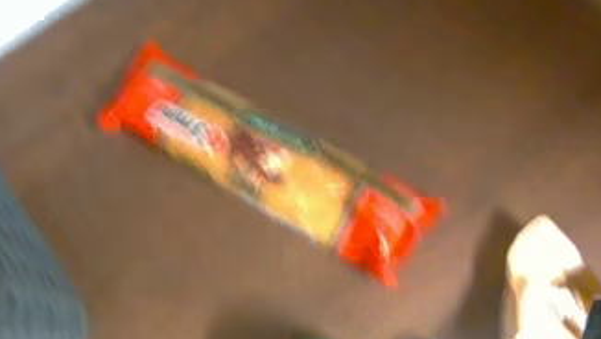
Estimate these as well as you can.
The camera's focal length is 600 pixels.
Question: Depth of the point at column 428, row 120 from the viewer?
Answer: 0.564 m

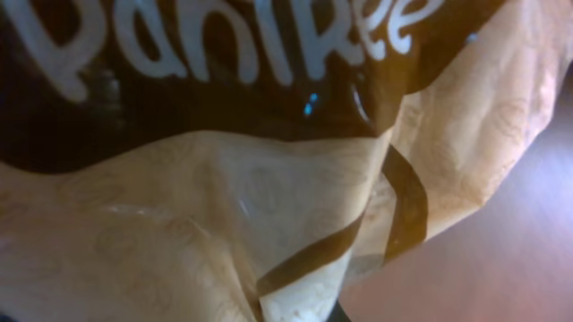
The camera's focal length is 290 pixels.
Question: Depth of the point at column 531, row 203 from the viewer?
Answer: 0.332 m

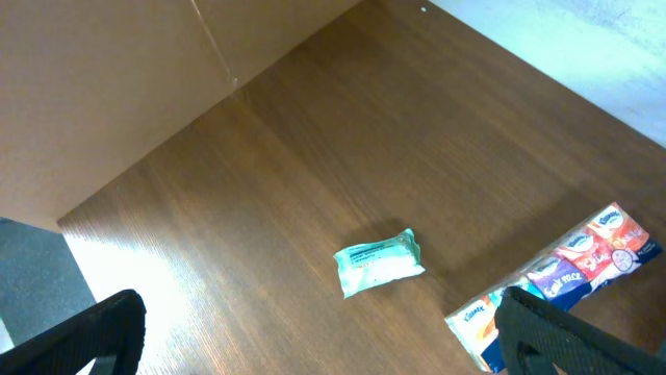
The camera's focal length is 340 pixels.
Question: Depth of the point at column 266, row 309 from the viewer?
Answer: 0.482 m

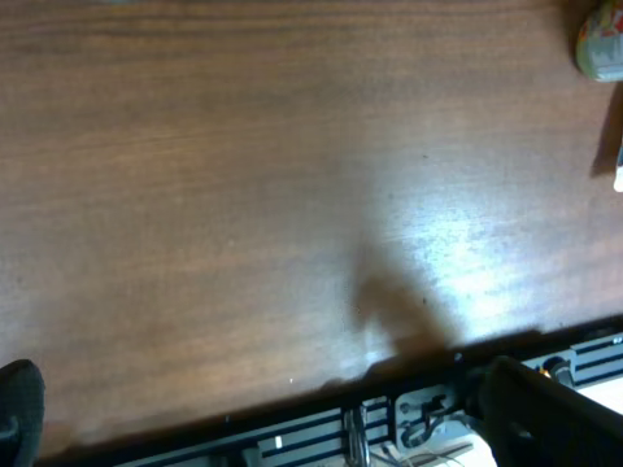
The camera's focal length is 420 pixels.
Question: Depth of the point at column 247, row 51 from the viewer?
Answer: 0.304 m

